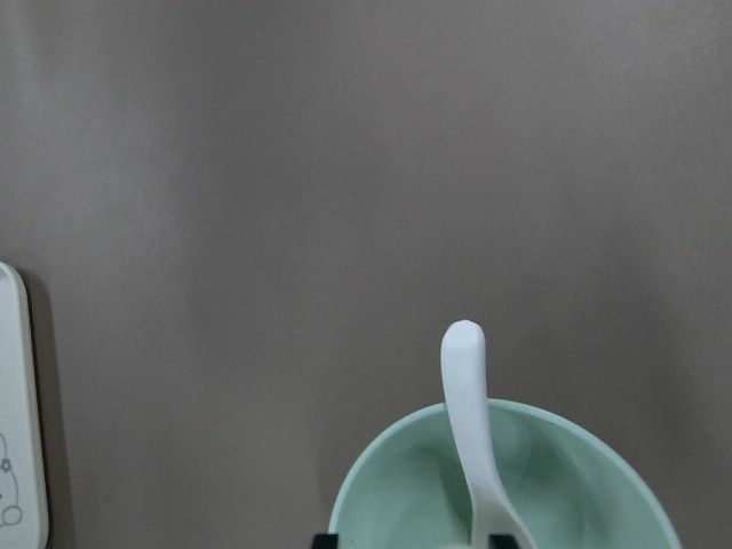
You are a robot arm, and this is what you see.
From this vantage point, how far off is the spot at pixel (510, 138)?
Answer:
10.8 inches.
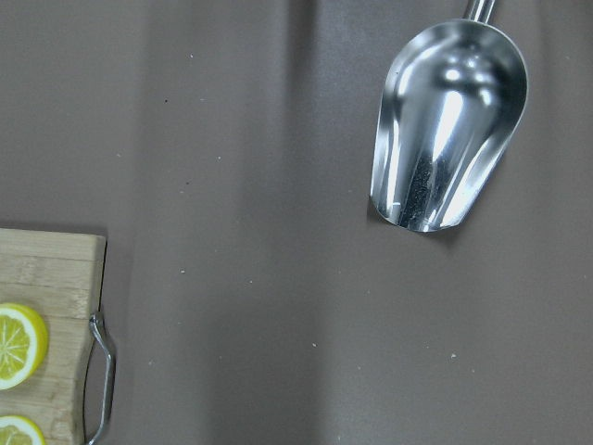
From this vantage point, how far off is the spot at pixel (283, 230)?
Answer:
13.3 inches.
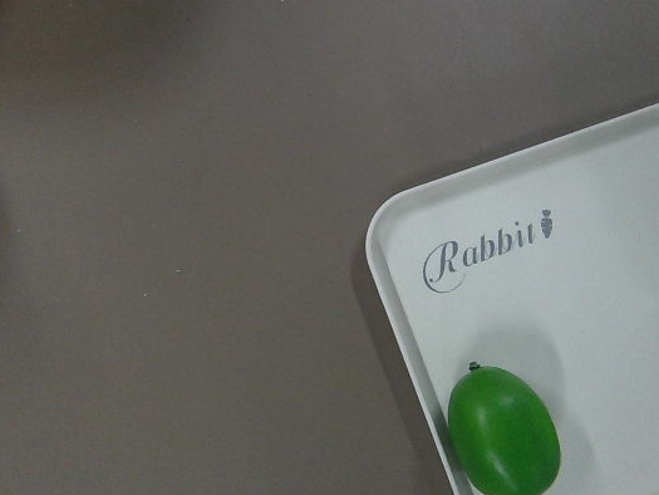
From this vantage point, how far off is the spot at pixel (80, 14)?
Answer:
13.7 inches.
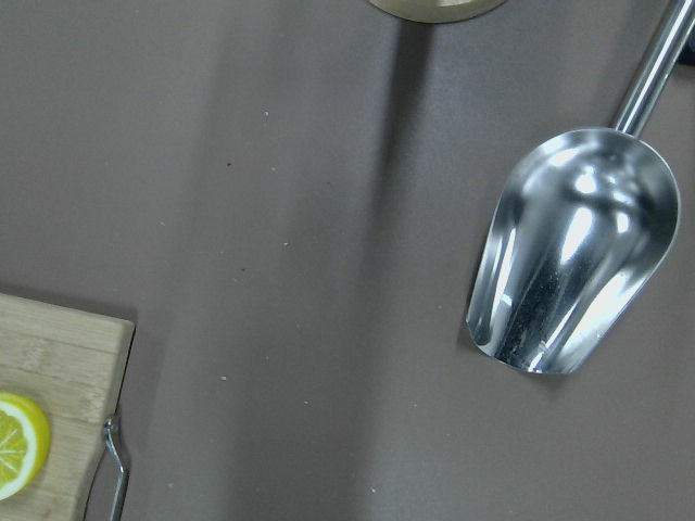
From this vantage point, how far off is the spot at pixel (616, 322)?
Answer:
12.4 inches.
